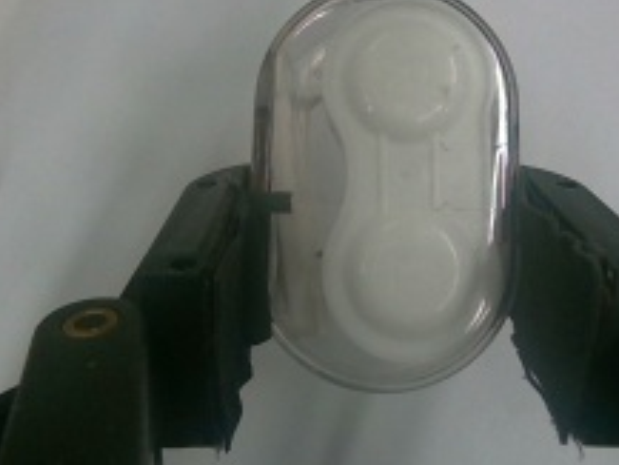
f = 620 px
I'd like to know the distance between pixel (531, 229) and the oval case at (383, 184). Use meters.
I get 0.022m.
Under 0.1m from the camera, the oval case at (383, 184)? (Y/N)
Y
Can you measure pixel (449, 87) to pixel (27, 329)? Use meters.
Close to 0.140m.
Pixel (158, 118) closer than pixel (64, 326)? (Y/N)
N
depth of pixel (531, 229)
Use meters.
Approximately 0.084m.
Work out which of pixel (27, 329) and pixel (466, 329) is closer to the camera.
The closer one is pixel (466, 329).
